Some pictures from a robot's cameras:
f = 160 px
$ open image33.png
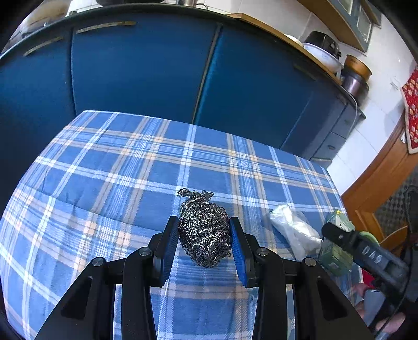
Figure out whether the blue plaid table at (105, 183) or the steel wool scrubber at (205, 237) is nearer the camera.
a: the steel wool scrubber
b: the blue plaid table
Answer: a
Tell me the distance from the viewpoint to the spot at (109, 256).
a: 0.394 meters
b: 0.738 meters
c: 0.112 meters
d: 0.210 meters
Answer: c
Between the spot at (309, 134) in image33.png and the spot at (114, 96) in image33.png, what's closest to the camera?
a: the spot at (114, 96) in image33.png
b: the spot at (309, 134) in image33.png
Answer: a
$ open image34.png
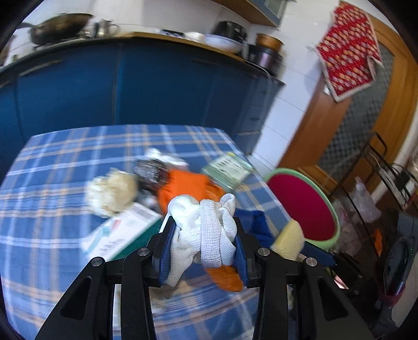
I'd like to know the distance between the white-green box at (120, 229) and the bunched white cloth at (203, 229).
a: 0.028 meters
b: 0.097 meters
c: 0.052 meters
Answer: b
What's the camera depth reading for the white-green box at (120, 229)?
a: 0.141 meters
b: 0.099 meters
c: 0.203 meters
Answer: a
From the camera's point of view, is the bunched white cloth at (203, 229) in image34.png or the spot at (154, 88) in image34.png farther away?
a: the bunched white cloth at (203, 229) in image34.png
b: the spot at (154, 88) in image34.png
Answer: b
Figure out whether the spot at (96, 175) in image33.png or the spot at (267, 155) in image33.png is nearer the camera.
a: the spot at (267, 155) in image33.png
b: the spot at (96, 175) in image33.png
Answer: b
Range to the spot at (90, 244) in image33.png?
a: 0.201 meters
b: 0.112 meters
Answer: b
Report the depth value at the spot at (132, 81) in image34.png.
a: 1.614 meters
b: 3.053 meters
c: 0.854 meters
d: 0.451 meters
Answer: d
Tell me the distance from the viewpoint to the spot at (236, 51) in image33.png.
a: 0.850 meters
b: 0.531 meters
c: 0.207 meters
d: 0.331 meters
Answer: d
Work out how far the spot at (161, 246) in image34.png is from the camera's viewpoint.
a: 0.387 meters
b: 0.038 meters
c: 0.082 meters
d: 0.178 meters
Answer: c
